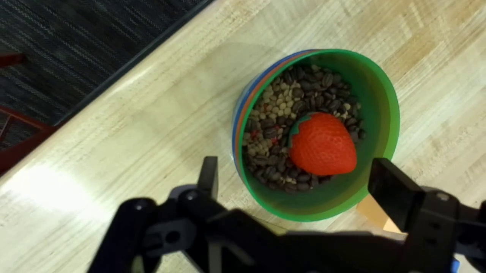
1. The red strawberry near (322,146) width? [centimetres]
Just about 4.5 centimetres.
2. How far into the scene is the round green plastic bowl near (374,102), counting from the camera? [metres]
Approximately 0.215 metres.
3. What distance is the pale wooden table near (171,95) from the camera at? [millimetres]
It's roughly 209 millimetres from the lens.
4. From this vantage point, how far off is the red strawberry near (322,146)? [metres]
I'd estimate 0.186 metres.
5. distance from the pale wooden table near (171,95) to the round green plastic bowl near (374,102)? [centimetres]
I get 15.6 centimetres.
